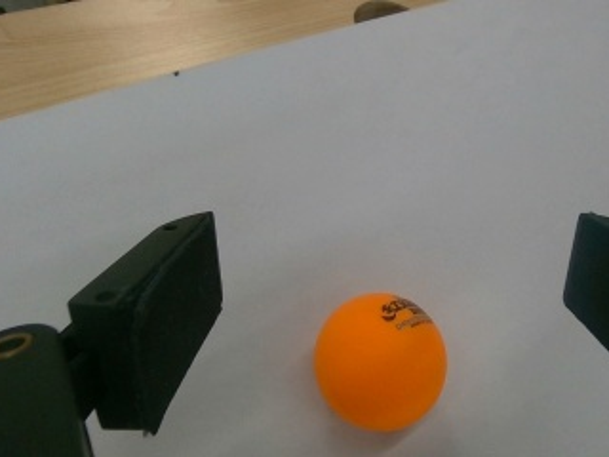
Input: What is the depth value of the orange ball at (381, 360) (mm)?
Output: 112
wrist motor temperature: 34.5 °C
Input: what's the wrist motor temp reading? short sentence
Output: The wrist motor temperature reads 34.5 °C.
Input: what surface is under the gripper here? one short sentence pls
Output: It's a plain white or pale grey sheet-like surface, with light wood visible at the top left.
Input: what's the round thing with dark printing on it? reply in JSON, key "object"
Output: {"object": "ping pong ball"}
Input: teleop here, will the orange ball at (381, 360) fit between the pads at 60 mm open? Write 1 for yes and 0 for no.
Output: 1
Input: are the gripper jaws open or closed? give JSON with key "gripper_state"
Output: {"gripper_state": "open"}
